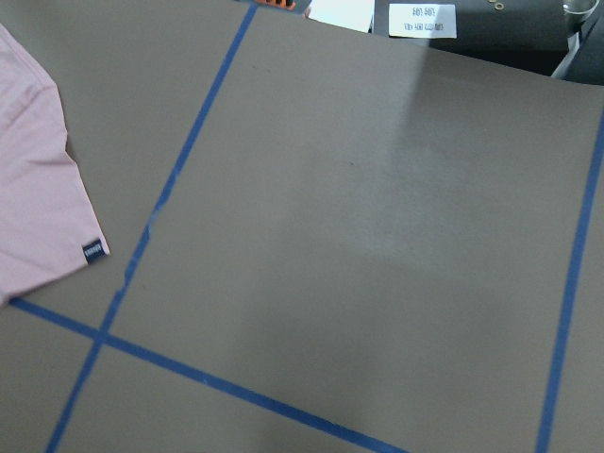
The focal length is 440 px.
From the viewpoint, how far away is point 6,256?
1.489ft

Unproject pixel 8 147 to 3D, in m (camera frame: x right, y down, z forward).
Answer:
(-0.334, -0.088, 0.492)

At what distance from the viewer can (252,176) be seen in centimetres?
45.9

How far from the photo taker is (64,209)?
1.524 feet

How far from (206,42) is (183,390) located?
0.383 metres

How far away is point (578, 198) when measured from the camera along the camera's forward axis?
42.4cm

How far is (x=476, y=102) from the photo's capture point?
46.4 cm

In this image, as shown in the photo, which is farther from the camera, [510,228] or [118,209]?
[118,209]

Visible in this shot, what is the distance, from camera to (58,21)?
1.774ft

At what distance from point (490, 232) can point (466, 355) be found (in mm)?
119

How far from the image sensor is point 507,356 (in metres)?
0.387

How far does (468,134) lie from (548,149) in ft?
0.262

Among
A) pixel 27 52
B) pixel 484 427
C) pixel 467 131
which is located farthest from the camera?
pixel 27 52

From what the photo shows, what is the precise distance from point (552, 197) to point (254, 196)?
0.970 feet

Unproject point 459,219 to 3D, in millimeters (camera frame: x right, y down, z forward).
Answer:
(153, -6, 428)

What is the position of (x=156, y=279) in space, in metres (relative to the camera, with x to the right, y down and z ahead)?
(-0.146, 0.054, 0.434)

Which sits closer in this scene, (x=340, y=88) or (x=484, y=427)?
(x=484, y=427)

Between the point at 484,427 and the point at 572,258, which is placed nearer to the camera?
the point at 484,427

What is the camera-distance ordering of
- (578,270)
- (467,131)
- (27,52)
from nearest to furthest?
1. (578,270)
2. (467,131)
3. (27,52)

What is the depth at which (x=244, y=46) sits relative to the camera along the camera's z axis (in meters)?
0.507

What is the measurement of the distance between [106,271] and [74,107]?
203 mm

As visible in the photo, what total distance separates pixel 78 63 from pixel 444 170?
1.442ft

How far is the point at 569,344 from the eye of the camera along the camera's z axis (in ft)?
1.266
